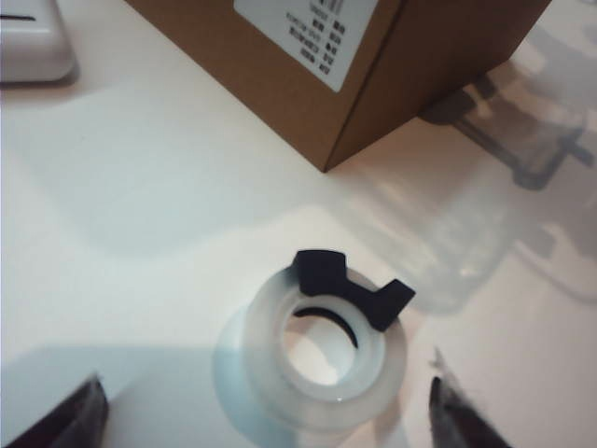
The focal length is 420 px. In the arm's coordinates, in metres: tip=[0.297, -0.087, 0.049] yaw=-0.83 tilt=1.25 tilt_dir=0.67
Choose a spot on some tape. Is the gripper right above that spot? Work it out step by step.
Tape: at (321, 351)
Spot straight below the gripper: (248, 430)
Offset right in the picture ≈ 0.021 m
Offset up in the picture ≈ 0.026 m
Picture right, in the arm's axes = (cos(yaw), sin(yaw)) = (cos(-0.83), sin(-0.83)) = (0.675, -0.738)
Picture up, in the arm's axes = (-sin(yaw), cos(yaw)) = (0.738, 0.675)
Move = offset right × picture right + offset up × picture up = 0.021 × (0.675, -0.738) + 0.026 × (0.738, 0.675) = (0.033, 0.002) m
New position = tip + move = (0.297, -0.087) + (0.033, 0.002) = (0.330, -0.085) m
Length of the move = √(0.033² + 0.002²) = 0.033 m
Lined up (within 0.02 m)? 0.033 ≥ 0.02, so no
